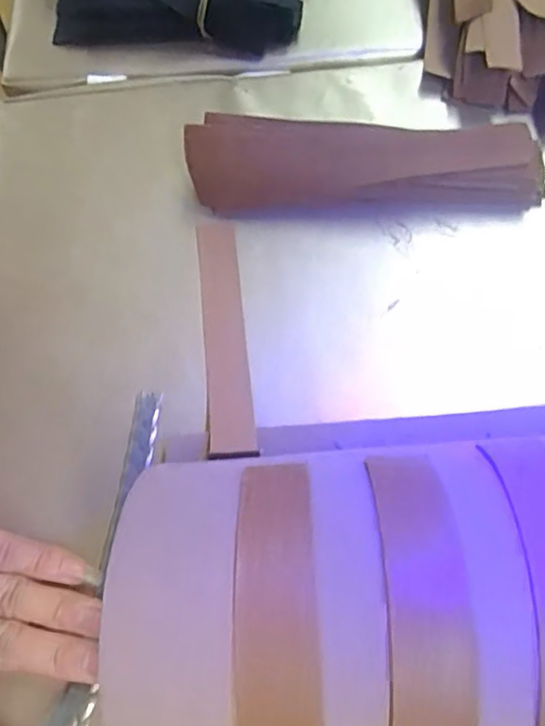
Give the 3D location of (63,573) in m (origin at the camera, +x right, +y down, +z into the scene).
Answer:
(-0.084, 0.084, 0.256)

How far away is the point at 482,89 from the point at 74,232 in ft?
0.747

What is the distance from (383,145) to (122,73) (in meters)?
0.174

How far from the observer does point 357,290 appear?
0.296 meters

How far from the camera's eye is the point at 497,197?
0.297 meters

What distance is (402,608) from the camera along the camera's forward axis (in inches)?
6.17

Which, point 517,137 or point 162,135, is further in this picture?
point 162,135

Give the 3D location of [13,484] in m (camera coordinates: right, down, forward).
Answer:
(-0.116, 0.054, 0.283)

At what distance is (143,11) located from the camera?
35.1 centimetres

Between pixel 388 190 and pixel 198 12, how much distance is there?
0.529 ft

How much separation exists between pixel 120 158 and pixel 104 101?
45mm

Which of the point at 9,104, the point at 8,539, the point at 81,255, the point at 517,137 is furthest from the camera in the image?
the point at 9,104

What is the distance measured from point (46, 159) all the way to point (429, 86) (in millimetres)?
216

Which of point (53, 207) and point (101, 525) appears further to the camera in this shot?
point (53, 207)

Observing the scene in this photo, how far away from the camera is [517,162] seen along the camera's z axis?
11.21 inches

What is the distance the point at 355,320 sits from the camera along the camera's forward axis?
0.961 feet

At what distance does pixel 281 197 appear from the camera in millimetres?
306

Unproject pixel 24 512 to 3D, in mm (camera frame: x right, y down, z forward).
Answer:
(-108, 65, 276)

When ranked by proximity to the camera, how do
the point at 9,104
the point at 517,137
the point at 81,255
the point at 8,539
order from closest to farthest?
the point at 8,539
the point at 517,137
the point at 81,255
the point at 9,104

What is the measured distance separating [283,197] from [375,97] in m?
0.088

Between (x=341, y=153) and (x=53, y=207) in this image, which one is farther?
(x=53, y=207)

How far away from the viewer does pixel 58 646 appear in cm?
24.5

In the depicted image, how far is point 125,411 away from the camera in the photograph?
0.931 feet
